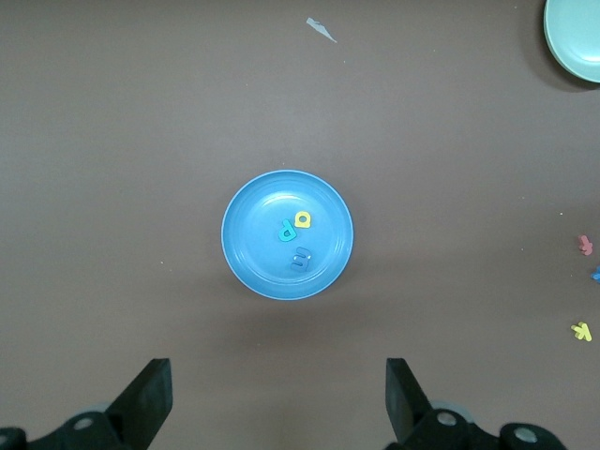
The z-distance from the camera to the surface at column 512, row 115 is 55.9 centimeters.
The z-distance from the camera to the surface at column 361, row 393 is 60.1 centimeters.
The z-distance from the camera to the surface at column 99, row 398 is 59.1 centimeters.
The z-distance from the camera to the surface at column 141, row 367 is 58.7 centimeters.
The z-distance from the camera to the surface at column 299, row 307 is 58.3 centimeters.
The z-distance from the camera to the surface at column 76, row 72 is 53.6 centimeters.
